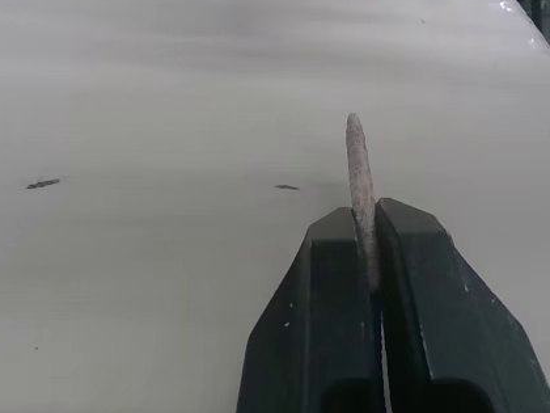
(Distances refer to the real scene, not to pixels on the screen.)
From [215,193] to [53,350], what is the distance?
5.1 centimetres

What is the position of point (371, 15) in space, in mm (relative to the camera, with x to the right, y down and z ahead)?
(43, -85, 223)

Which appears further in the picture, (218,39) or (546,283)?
(218,39)

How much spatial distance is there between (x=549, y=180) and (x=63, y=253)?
127 millimetres

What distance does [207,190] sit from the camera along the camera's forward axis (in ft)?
0.44

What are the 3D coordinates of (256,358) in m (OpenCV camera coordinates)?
(-0.002, 0.019, 0.067)

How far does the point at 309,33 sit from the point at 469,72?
0.07 metres

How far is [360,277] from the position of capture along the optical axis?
70mm

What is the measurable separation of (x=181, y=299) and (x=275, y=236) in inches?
1.01

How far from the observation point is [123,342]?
0.10m

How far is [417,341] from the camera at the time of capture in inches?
2.44

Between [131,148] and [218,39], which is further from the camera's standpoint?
[218,39]

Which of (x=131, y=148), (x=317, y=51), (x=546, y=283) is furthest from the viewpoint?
(x=317, y=51)

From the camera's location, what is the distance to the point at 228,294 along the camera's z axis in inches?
4.32

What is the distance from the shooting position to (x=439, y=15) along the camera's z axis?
225mm

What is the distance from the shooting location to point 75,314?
108 millimetres

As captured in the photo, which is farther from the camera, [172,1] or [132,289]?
[172,1]

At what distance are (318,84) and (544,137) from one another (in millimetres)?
75

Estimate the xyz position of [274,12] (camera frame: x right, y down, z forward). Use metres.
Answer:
(0.000, -0.084, 0.221)

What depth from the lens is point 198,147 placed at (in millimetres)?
148

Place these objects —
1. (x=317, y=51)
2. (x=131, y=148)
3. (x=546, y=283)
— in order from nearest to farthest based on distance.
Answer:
1. (x=546, y=283)
2. (x=131, y=148)
3. (x=317, y=51)

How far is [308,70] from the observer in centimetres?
18.3

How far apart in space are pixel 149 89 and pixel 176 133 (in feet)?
0.09
